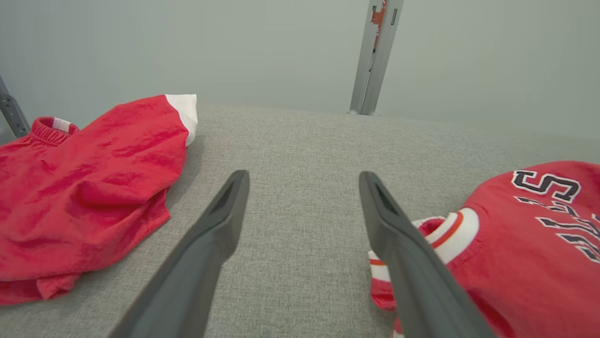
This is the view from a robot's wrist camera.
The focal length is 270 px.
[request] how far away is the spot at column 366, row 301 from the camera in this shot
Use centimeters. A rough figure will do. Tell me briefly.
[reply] Maybe 18 cm.
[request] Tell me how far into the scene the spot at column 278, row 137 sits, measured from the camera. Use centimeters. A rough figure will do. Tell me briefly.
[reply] Looks like 34 cm.
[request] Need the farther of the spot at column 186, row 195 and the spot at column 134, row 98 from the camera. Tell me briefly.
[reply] The spot at column 134, row 98 is farther.
